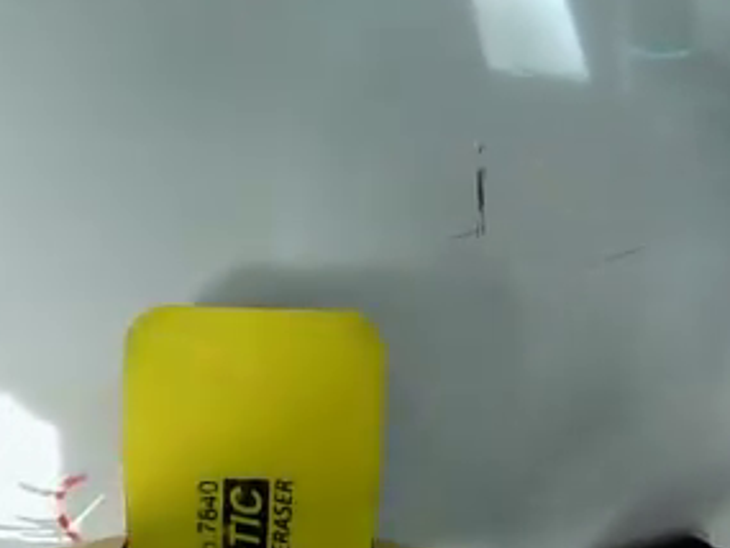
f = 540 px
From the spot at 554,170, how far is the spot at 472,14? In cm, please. 5.1
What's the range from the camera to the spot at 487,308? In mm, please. 138
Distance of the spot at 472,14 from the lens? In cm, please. 14.7
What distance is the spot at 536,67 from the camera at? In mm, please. 150
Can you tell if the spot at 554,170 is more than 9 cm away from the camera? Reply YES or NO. YES
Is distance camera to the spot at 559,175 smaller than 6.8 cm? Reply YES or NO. NO
